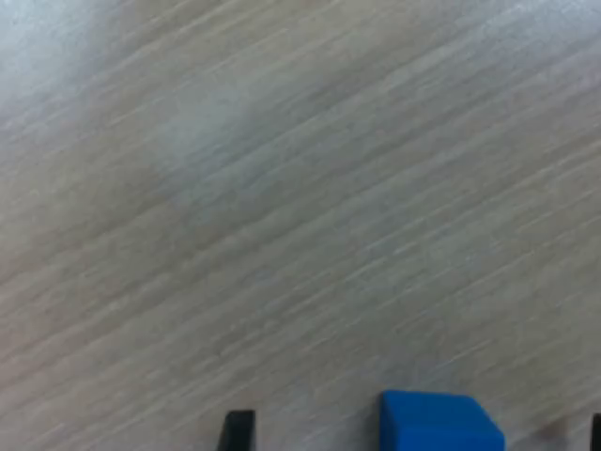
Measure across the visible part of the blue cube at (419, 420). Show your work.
Actual span ≈ 2.9 cm
Edges: (379, 420), (492, 420)
Span in pixels = 492 − 379 = 113 px
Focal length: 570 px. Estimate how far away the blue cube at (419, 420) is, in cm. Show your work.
Distance = focal length × actual span / span in pixels = 570 × 2.9 / 113 = 14.6 cm
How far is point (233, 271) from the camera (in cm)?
15.7
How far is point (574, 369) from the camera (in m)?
0.160
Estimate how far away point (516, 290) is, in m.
0.158
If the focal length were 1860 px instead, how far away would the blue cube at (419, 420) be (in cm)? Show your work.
Distance = focal length × actual span / span in pixels = 1860 × 2.9 / 113 = 47.7 cm
